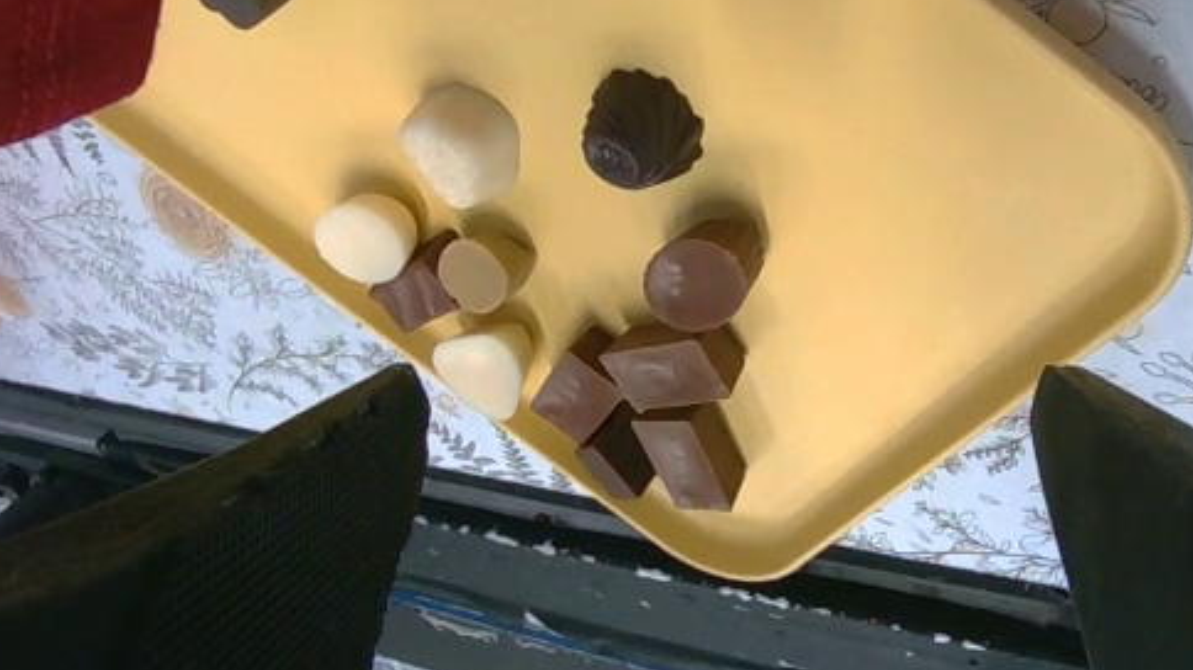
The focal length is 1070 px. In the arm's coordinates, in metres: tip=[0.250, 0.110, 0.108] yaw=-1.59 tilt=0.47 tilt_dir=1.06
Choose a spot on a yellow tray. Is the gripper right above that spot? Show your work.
Yellow tray: pixel (918, 114)
Going straight down, the gripper lands at: (937, 62)
Offset right in the image ≈ -0.004 m
Offset up in the image ≈ -0.013 m
Image right, in the arm's axes = (cos(yaw), sin(yaw)) = (cos(-1.59), sin(-1.59)) = (-0.019, -1.000)
Image up, in the arm's axes = (-sin(yaw), cos(yaw)) = (1.000, -0.019)
Move = offset right × image right + offset up × image up = -0.004 × (-0.019, -1.000) + (-0.013) × (1.000, -0.019) = (-0.013, 0.004) m
New position = tip + move = (0.250, 0.110) + (-0.013, 0.004) = (0.237, 0.114) m
Distance to move = √((-0.013)² + 0.004²) = 0.014 m
Lined up (within 0.02 m)? 0.014 < 0.02, so yes
